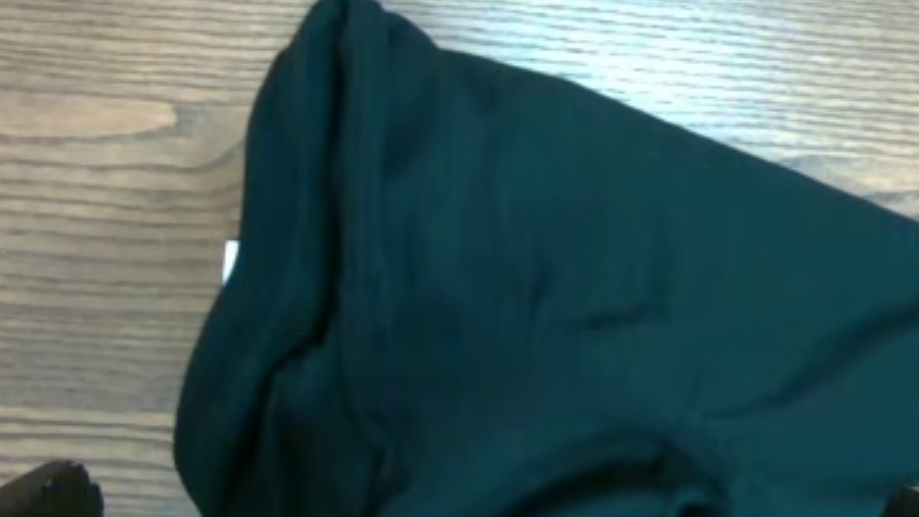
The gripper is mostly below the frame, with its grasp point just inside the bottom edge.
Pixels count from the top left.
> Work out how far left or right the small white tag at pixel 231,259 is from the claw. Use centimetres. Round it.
10 centimetres to the left
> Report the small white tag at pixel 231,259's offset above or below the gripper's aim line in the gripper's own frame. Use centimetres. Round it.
9 centimetres down
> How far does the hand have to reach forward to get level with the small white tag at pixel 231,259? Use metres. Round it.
about 0.21 metres
